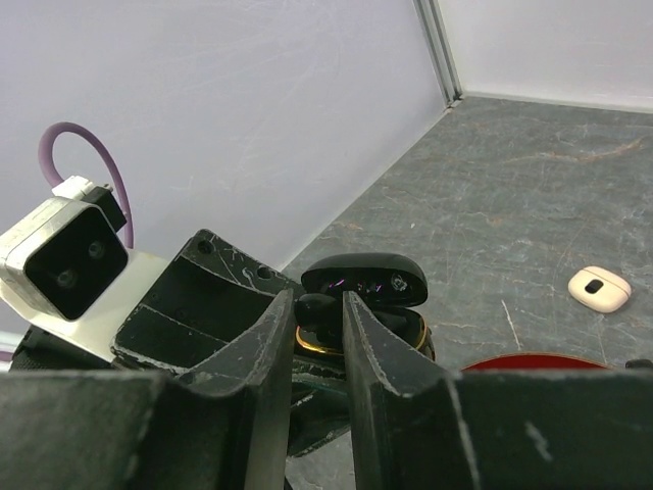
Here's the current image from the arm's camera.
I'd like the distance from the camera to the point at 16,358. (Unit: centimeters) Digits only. 21.6
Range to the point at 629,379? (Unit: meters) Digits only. 0.034
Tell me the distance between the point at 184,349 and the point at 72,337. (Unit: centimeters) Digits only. 5.4
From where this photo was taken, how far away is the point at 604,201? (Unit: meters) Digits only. 0.510
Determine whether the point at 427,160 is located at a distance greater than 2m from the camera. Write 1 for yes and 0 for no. 0
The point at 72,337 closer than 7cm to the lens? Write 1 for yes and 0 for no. 0
